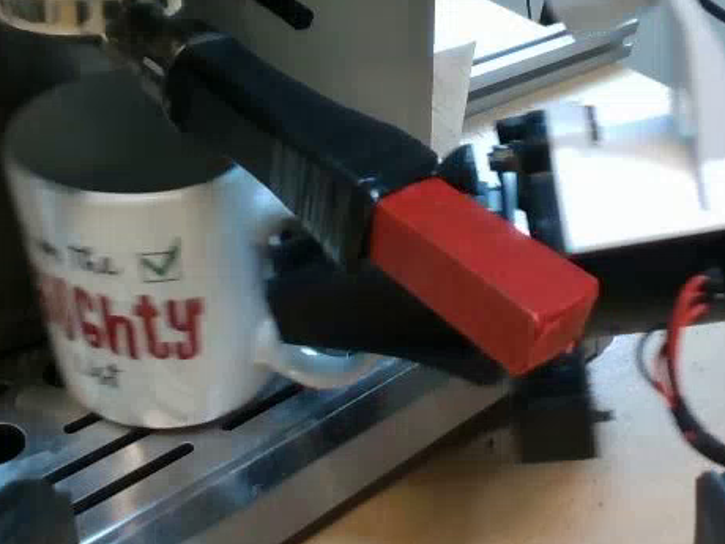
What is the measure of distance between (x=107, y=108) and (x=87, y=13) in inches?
2.66

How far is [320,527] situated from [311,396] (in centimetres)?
5.9

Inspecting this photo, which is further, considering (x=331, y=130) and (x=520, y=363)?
(x=331, y=130)

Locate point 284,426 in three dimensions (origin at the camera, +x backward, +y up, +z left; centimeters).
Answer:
(-33.5, -5.5, 2.8)

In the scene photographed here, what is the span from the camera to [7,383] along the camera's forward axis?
13.27 inches

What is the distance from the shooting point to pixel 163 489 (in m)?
0.308

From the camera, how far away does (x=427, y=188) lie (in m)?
0.206

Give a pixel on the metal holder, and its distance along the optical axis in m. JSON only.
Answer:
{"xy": [311, 152], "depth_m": 0.209}

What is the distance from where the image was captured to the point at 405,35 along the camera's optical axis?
1.488ft

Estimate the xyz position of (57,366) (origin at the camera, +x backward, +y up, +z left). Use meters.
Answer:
(-0.346, -0.034, 0.110)

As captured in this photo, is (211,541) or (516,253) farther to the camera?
(211,541)

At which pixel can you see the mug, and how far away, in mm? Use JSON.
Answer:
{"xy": [137, 294], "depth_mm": 287}

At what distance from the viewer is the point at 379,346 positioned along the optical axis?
0.282 metres

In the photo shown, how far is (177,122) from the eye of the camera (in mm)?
241

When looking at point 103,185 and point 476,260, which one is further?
point 103,185

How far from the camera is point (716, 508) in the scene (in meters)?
0.110

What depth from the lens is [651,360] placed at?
473 mm

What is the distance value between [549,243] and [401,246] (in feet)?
0.230

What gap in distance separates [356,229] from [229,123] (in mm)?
47
